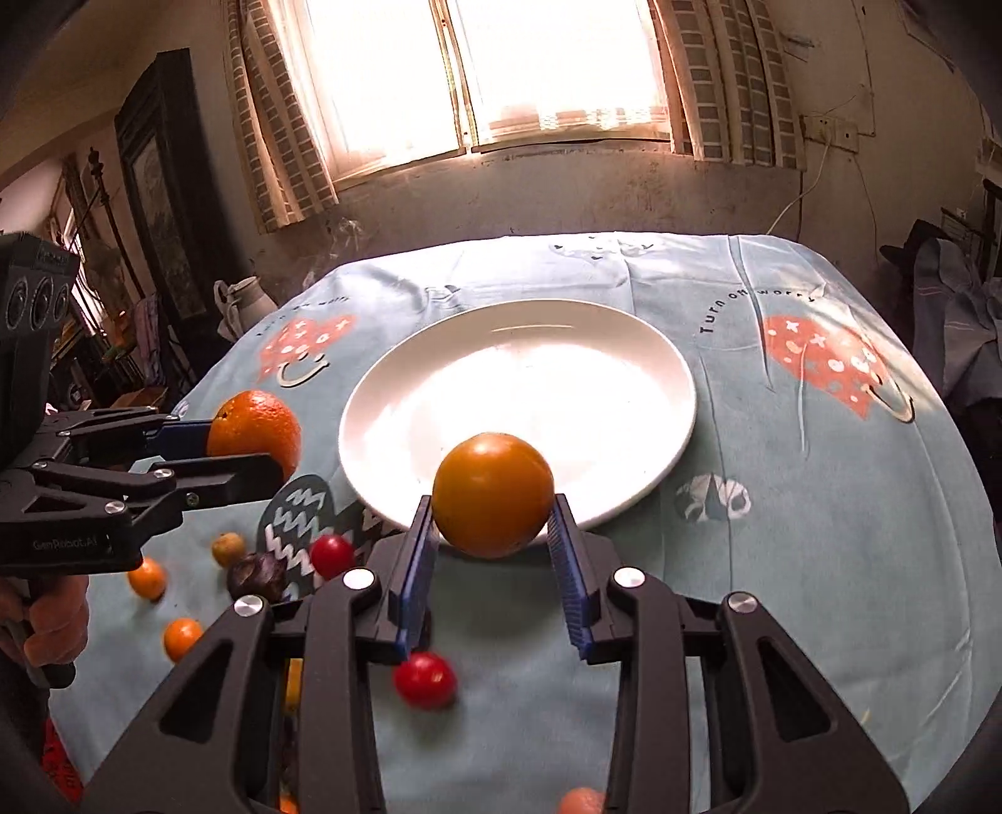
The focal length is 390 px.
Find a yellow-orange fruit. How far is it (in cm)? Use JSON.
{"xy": [493, 495], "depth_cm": 10.0}
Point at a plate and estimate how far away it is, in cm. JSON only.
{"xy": [520, 401], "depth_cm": 29.7}
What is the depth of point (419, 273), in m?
0.539
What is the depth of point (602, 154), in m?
0.817
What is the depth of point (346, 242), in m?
1.058
